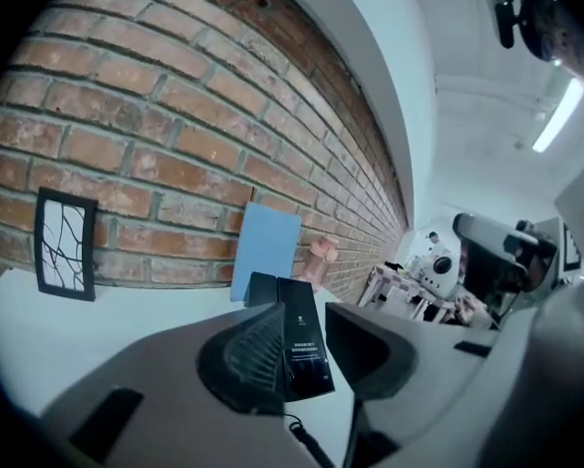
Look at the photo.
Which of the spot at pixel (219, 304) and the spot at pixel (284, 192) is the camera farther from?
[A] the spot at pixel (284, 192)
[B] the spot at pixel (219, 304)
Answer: A
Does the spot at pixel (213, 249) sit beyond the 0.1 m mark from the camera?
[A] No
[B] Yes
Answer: B
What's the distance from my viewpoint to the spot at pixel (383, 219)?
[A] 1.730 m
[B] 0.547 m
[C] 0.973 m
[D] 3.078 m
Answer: C
